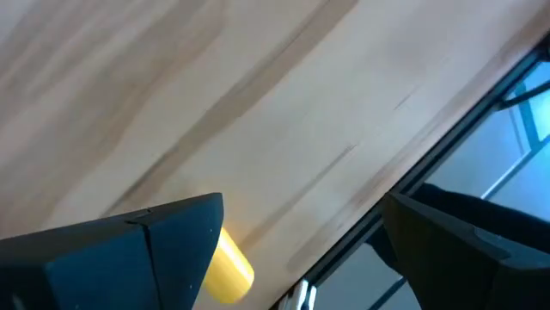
**Question:** Tell me the distance from the camera to the spot at (168, 45). Report lengths in millimeters.
**Answer:** 138 mm

**Question:** Guess how far the spot at (449, 276) is from the lens. Report lengths in millimeters.
**Answer:** 71 mm

**Question:** Could you work out the distance between the spot at (168, 45) and the spot at (413, 60), in millimeters?
**Answer:** 158 mm

**Question:** Give the depth of the spot at (484, 110) relative to the camera. Report lengths in millimeters.
**Answer:** 226 mm

**Question:** From where this photo was taken, how far away is the spot at (446, 151), in millimeters?
**Answer:** 226 mm

**Question:** Depth order question: does the spot at (443, 294) come after the spot at (482, 19) going away from the camera? Answer yes or no.
**Answer:** no

**Question:** What's the straight distance from the spot at (482, 19) over to the spot at (446, 151), in millimeters?
**Answer:** 100 mm

